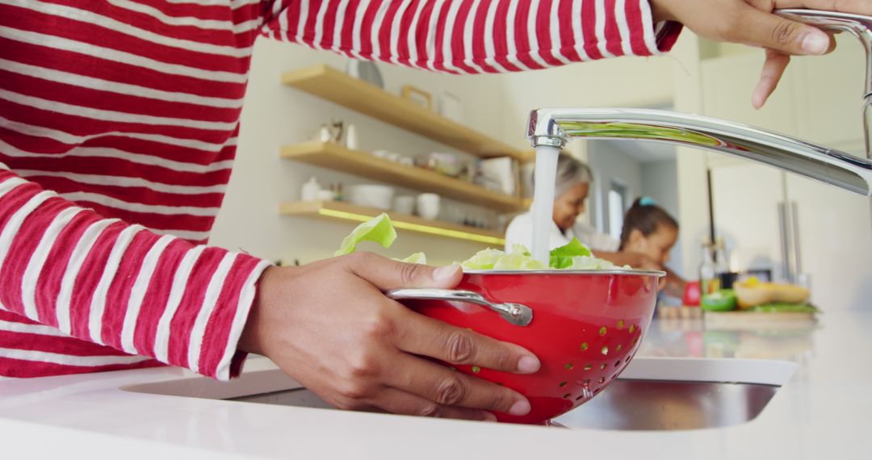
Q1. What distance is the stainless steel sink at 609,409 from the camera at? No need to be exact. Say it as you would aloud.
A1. Sixty-five centimetres.

